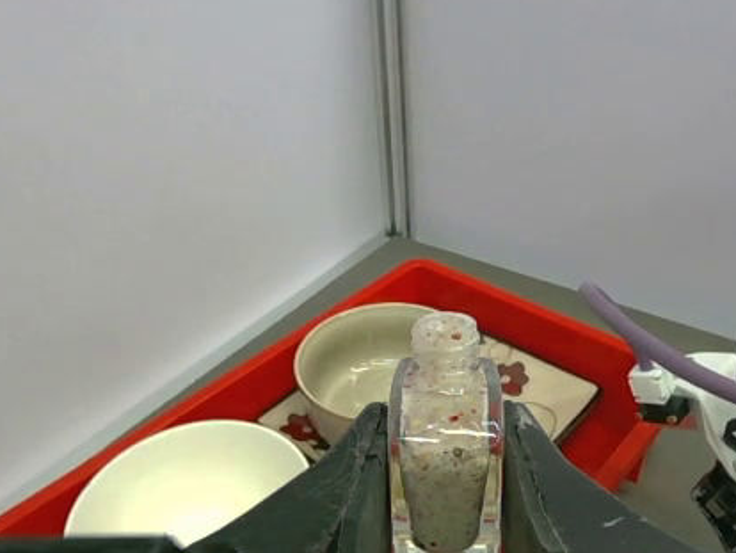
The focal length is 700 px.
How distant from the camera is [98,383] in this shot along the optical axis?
646 millimetres

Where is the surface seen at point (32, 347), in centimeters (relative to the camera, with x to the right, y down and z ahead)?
(-26.8, 5.9, 58.5)

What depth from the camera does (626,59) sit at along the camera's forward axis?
2.160ft

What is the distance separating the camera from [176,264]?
68.2 cm

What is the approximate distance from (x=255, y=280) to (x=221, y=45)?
24.1 centimetres

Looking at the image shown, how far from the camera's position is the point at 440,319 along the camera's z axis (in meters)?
0.128

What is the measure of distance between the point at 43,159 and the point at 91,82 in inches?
2.76

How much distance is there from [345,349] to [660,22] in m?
0.411

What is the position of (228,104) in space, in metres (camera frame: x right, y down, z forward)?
(-0.128, -0.160, 0.679)

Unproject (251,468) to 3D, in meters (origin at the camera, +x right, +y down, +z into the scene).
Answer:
(-0.082, 0.137, 0.498)

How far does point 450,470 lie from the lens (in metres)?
0.116

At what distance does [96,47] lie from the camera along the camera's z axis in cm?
56.5

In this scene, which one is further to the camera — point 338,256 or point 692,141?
point 338,256

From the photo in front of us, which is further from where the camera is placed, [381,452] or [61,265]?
[61,265]

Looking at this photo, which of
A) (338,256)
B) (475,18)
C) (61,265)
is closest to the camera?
(61,265)

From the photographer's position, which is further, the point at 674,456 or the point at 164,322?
the point at 164,322

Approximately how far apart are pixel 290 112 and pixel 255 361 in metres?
0.293

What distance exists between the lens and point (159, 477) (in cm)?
50.2

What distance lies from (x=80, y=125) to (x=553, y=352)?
42.4 centimetres

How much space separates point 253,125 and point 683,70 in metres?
0.413

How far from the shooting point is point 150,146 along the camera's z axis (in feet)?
2.048

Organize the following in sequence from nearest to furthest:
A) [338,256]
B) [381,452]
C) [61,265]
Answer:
[381,452] < [61,265] < [338,256]

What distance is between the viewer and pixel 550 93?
72.5cm
